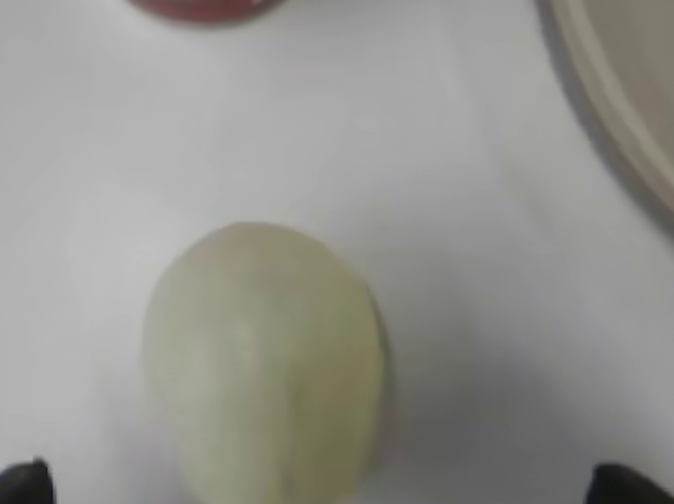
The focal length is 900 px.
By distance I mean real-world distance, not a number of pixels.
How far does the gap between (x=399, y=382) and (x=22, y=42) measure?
0.381 ft

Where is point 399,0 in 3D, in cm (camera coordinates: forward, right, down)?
(21.3, 1.4, -5.8)

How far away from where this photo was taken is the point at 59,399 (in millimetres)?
198

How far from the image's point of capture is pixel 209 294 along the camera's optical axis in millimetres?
196

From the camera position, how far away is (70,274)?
20.1 cm

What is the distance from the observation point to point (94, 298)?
0.660 ft

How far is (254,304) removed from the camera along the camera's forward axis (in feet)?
0.637

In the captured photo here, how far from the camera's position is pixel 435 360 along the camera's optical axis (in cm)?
20.6

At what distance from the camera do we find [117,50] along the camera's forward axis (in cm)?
20.7

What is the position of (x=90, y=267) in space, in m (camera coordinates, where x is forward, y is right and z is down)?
(0.202, -0.056, 0.004)

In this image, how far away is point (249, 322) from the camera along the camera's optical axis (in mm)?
193

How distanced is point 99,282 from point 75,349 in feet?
0.053

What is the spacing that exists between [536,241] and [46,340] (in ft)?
0.374
